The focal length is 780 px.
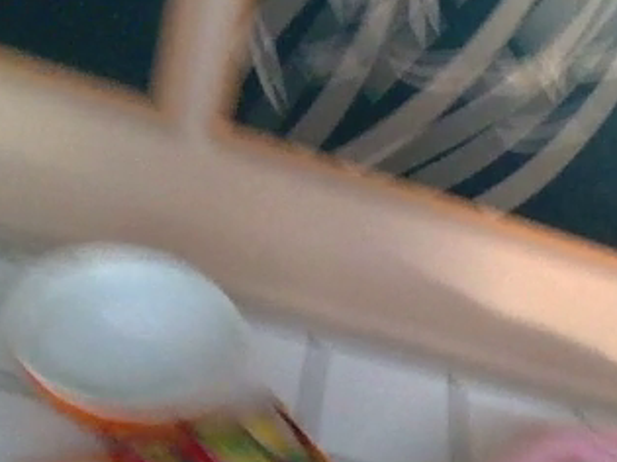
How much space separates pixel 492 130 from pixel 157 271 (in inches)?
8.56

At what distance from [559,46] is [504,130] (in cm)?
6.0

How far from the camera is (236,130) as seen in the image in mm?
498

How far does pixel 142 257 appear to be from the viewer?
1.525 feet

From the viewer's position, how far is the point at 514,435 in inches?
19.71

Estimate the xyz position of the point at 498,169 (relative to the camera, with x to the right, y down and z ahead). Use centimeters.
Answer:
(12.2, -4.0, 48.7)

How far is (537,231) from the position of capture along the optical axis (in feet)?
1.659

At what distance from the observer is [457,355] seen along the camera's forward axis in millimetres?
554

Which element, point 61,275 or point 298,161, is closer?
point 61,275

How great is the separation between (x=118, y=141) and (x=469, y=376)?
281 mm

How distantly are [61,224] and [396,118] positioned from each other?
9.34 inches

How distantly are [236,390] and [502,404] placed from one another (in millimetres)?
187

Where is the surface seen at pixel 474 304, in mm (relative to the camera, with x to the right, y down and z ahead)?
(119, 52, 541)

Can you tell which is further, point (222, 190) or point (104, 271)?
point (222, 190)

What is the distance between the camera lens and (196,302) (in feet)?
1.500

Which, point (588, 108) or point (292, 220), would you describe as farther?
point (292, 220)

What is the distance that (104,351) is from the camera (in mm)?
441

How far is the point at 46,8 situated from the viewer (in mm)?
474

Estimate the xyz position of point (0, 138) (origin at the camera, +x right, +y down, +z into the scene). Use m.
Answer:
(-0.189, -0.057, 0.522)

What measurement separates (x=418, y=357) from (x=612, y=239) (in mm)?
158

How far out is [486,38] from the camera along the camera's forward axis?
1.463 feet
